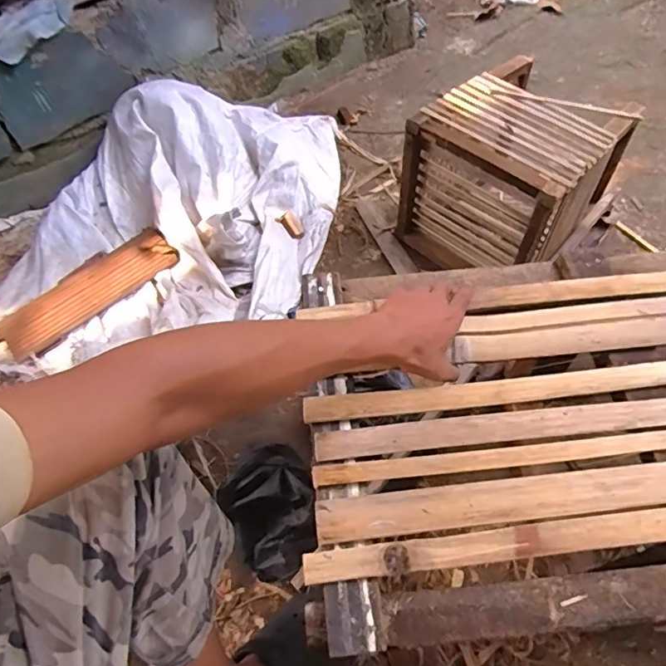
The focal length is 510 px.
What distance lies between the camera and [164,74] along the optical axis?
4.216 ft

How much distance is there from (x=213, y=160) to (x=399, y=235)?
17.52 inches

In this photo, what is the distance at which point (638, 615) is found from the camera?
44.9 centimetres

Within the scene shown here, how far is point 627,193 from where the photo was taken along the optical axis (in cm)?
118.6

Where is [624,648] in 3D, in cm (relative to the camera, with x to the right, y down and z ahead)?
(41.0, 44.5, 72.1)

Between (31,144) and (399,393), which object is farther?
(31,144)

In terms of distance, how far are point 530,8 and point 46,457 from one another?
6.496ft

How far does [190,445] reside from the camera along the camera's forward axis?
36.81 inches

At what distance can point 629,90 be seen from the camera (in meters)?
1.399

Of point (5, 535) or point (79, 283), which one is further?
point (79, 283)

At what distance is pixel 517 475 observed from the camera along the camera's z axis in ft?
1.631

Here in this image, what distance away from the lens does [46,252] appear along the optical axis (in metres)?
1.138

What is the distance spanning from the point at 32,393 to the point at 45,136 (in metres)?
1.132

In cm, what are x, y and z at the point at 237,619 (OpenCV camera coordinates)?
(-14.6, 44.1, 78.8)

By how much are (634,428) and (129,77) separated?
1.266 m

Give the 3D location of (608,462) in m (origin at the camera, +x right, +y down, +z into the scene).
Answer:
(0.268, 0.126, 0.497)

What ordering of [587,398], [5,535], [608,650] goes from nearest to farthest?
[5,535], [587,398], [608,650]

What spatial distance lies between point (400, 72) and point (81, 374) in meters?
1.526

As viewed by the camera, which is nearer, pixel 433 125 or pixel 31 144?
pixel 433 125

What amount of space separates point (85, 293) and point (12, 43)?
0.525 meters

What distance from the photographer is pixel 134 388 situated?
0.313 metres

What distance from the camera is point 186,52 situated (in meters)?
1.322

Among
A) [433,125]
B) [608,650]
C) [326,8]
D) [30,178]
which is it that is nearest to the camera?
[608,650]
